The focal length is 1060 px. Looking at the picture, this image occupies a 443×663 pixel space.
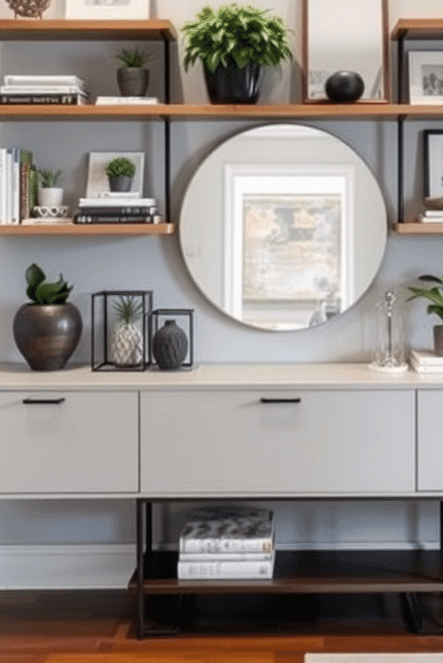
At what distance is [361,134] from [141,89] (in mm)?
766

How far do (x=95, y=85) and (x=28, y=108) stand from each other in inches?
13.0

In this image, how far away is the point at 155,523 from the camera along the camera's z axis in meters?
3.73

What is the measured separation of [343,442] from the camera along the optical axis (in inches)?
128

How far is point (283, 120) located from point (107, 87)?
2.03ft

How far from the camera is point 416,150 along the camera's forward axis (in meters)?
3.56

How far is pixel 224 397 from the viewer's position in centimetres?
326

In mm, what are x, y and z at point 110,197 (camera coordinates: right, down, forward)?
(-361, -439, 3443)

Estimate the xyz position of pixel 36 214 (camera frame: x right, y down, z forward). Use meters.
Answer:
(-0.60, -0.38, 3.49)

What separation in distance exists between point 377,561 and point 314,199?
1207 millimetres

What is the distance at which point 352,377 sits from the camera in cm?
333

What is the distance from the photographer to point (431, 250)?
3594 millimetres

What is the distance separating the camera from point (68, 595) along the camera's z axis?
12.2 ft

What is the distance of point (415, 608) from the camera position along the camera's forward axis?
343 centimetres

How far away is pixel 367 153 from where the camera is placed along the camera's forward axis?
141 inches

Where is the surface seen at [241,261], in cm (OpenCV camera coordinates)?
(7, -24, 360)

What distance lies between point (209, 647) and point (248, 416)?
0.69 metres

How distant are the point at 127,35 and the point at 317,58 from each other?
2.09 ft
